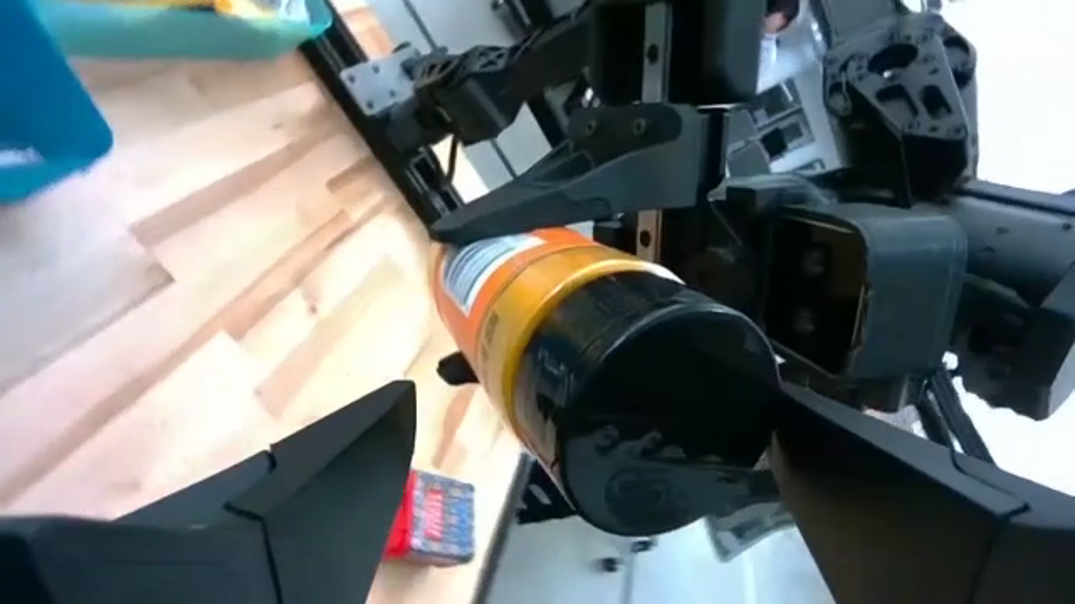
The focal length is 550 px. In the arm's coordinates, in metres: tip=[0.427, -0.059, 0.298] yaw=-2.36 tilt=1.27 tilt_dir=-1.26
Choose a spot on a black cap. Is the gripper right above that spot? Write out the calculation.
Black cap: pixel (664, 411)
Going straight down, the gripper lands at: (592, 402)
Error right in the image: about -0.010 m (measured in the arm's xy plane; from this camera angle, the point appears right of the landing spot)
Error up in the image: about -0.011 m
Image right, in the arm's axes = (cos(yaw), sin(yaw)) = (cos(-2.36), sin(-2.36)) = (-0.710, -0.704)
Image up, in the arm's axes = (-sin(yaw), cos(yaw)) = (0.704, -0.710)
Move = error right * image right + error up * image up = -0.010 * (-0.710, -0.704) + (-0.011) * (0.704, -0.710) = (-0.001, 0.015) m
Goal = tip + move = (0.427, -0.059) + (-0.001, 0.015) = (0.426, -0.044) m
Length of the move = sqrt((-0.001)^2 + 0.015^2) = 0.015 m
Lined up (within 0.02 m)? 0.015 < 0.02, so yes
